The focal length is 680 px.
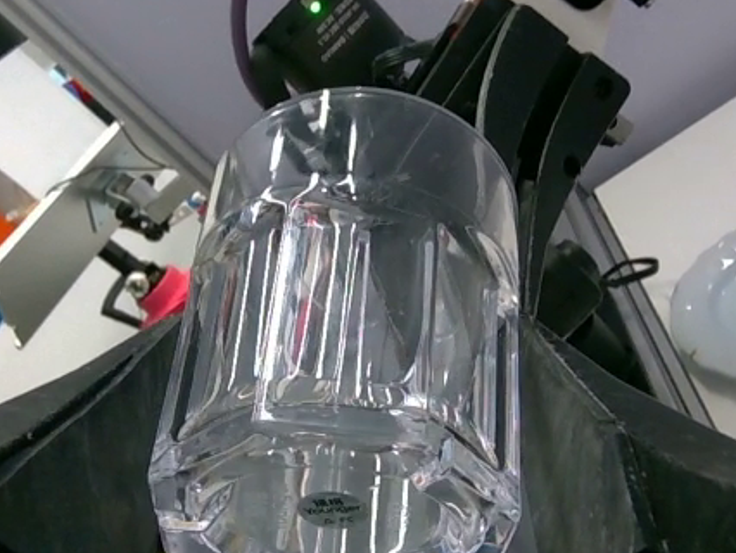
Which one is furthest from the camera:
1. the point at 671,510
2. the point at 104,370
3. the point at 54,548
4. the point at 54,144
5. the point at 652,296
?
the point at 54,144

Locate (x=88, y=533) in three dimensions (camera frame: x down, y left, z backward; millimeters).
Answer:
(37, 40, -99)

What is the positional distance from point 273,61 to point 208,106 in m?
0.446

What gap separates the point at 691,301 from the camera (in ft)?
1.686

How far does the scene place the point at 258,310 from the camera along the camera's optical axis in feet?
0.390

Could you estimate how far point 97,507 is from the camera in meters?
0.102

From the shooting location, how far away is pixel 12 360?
2.184 m

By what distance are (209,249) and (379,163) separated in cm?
3.9

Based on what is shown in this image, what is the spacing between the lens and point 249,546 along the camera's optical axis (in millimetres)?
120

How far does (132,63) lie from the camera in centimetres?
68.3

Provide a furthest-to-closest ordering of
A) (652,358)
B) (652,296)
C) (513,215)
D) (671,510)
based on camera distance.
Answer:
(652,296) > (652,358) > (513,215) > (671,510)

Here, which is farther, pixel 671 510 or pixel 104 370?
pixel 104 370

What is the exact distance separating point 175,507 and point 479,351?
0.192ft

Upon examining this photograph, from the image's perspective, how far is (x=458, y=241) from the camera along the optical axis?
0.133 meters

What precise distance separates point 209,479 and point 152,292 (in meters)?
1.313

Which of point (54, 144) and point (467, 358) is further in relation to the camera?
point (54, 144)

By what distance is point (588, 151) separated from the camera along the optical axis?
222 millimetres

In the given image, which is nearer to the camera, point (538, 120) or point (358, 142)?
point (358, 142)

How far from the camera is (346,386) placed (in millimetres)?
107

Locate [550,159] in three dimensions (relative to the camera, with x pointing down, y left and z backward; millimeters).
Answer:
(-37, -58, -214)

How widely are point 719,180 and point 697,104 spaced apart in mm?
146

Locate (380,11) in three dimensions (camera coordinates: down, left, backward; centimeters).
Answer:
(-11.9, -0.6, -30.0)
